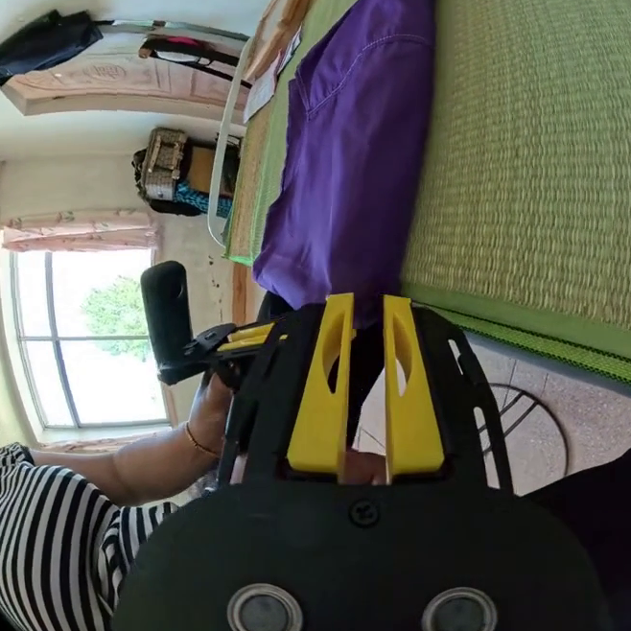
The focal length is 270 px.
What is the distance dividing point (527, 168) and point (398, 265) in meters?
0.150

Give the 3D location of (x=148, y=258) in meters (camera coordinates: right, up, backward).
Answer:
(-2.249, 0.720, -3.235)

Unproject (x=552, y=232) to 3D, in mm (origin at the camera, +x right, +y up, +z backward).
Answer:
(156, 56, -128)

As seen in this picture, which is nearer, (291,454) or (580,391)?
(291,454)

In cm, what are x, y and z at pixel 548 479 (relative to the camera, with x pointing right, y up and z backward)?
(76.2, -58.4, -59.1)

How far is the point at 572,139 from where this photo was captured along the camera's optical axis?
104 mm

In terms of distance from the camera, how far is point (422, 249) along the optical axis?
0.235m

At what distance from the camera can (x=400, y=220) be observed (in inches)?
9.61

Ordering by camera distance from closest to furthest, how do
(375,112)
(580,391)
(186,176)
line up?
(375,112) < (580,391) < (186,176)

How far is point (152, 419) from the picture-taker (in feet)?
13.039

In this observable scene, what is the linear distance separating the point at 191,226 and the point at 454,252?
3.694m

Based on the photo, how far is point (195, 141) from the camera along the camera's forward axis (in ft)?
7.827

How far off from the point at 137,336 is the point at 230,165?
2.659 m

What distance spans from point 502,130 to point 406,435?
239 mm

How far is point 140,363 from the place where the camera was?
11.943ft

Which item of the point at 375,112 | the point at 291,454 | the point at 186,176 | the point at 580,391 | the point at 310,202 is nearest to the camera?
the point at 291,454

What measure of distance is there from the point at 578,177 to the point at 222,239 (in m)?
1.188

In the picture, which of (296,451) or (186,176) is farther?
(186,176)

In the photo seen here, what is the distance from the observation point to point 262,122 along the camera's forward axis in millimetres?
809

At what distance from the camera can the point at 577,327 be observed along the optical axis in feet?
0.382

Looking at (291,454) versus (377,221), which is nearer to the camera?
(291,454)

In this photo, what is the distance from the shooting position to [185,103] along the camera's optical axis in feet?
5.954

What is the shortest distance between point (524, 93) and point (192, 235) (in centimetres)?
375.7
